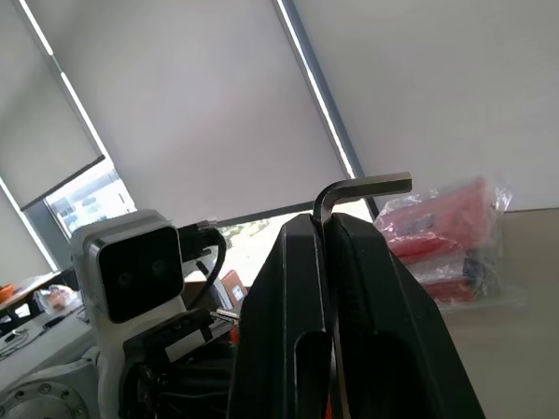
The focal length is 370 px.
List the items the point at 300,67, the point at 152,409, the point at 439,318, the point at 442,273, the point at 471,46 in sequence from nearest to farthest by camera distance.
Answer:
the point at 439,318, the point at 152,409, the point at 442,273, the point at 471,46, the point at 300,67

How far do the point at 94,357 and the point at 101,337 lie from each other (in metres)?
0.034

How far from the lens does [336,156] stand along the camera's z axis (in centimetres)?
103.8

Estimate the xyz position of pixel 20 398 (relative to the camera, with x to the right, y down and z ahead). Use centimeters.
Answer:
(-13.2, 9.7, 18.3)

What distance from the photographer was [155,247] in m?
0.168

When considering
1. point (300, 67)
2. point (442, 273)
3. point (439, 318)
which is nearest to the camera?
point (439, 318)

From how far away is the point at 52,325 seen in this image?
3.740 ft

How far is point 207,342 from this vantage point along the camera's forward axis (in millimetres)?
175

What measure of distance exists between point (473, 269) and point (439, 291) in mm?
48

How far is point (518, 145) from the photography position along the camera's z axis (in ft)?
2.302

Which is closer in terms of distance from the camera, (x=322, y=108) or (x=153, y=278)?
(x=153, y=278)

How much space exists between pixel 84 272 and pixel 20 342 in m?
1.255

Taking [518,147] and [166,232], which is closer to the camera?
[166,232]

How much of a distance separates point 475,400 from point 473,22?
2.548 feet

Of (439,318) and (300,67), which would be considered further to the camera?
(300,67)

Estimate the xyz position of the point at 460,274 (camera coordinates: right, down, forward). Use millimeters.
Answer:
(215, 78, 439)

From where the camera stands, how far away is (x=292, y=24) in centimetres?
92.6

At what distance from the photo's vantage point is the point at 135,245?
0.530ft

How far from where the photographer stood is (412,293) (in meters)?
0.067

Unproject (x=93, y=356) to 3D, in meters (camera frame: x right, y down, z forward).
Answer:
(-0.097, 0.077, 0.189)

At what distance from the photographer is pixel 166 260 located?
172 millimetres

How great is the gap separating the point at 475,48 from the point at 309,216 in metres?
0.745

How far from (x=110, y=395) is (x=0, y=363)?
3.828 ft
